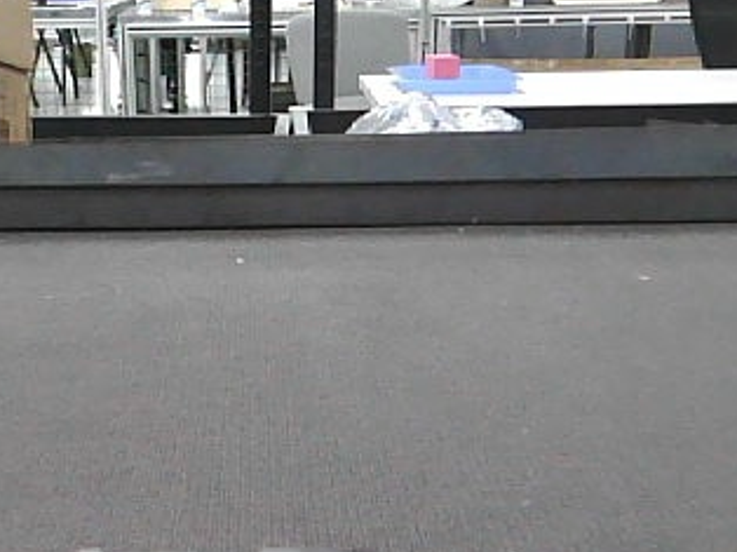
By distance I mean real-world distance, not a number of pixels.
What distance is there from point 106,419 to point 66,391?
0.050m

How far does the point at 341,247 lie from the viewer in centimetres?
94.9

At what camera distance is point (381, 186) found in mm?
1027

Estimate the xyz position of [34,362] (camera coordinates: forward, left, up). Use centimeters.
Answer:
(67.8, 20.0, -5.2)

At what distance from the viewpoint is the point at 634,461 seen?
0.560 meters

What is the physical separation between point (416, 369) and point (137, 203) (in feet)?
1.405

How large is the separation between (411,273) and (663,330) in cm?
19.7

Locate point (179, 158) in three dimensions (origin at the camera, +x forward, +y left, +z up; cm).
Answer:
(100.6, 16.4, 10.3)

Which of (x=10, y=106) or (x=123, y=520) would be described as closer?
(x=123, y=520)

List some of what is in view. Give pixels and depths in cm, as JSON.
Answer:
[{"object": "belt", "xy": [531, 407], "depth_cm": 62.6}]

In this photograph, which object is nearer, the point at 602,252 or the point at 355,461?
the point at 355,461

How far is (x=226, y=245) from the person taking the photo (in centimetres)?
95.9

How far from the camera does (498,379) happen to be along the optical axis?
66.8 centimetres

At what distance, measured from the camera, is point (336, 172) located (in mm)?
1018

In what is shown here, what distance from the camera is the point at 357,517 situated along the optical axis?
496 mm

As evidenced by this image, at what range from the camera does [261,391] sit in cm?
64.0

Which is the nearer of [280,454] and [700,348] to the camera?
[280,454]

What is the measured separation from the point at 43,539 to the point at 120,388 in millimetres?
178
